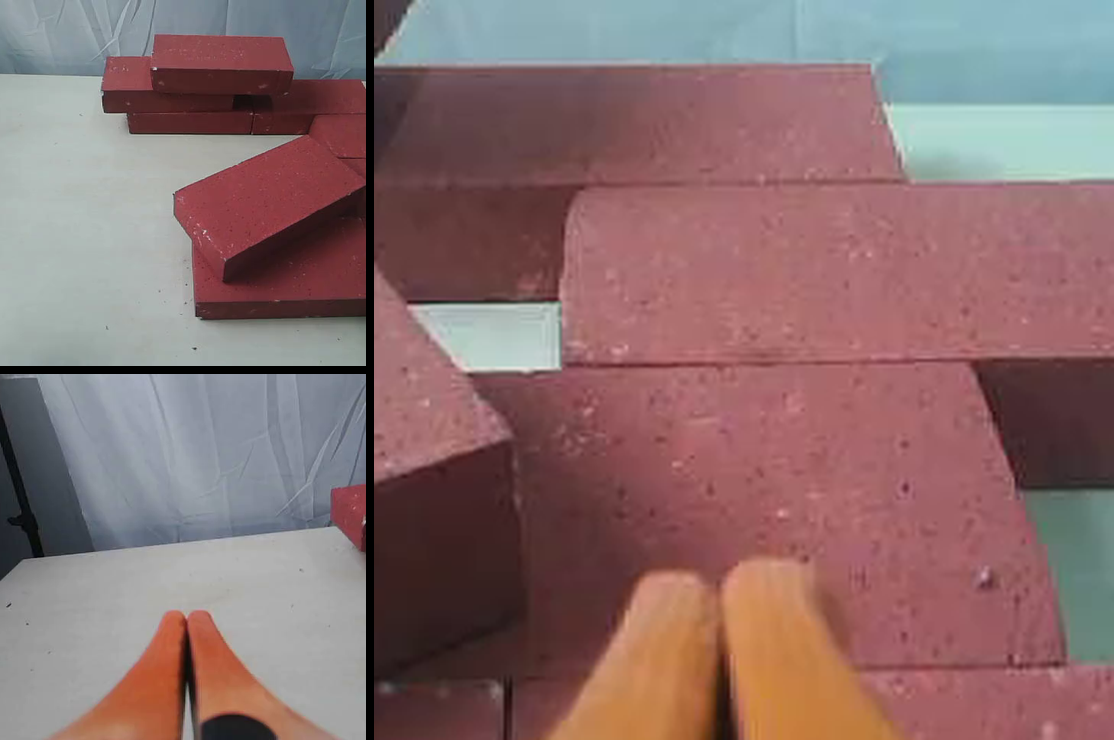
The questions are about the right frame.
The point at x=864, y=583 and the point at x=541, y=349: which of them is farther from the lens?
point at x=541, y=349
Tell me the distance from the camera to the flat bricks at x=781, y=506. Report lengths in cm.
34.5
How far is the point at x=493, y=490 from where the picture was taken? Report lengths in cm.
28.6
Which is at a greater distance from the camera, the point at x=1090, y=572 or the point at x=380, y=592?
point at x=1090, y=572
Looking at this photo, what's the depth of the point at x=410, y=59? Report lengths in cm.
68.4
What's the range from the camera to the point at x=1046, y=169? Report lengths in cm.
61.8
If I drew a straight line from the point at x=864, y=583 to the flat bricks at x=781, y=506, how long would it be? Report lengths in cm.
3.4
